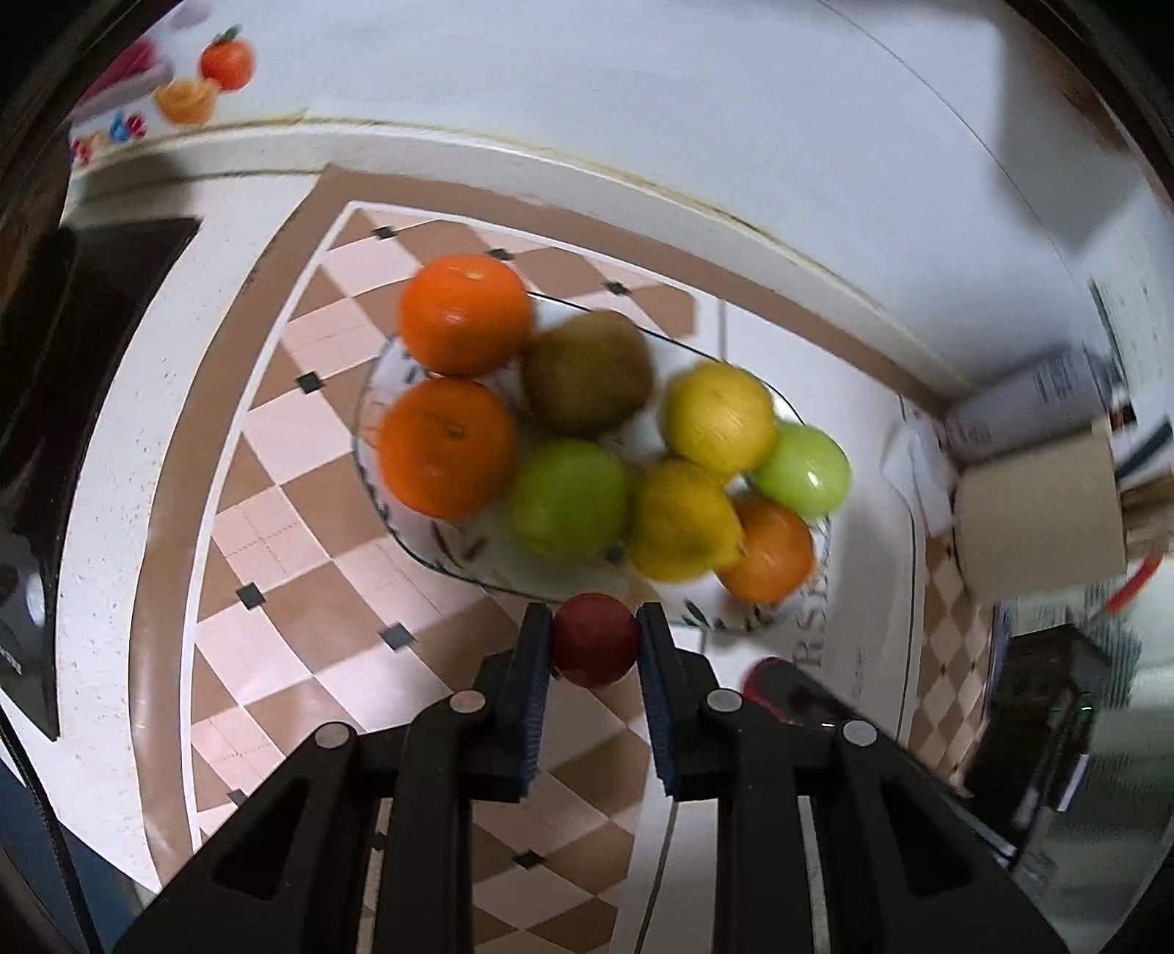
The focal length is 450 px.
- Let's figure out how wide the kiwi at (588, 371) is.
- around 2.6 in
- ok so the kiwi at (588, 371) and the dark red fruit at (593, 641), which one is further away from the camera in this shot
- the kiwi
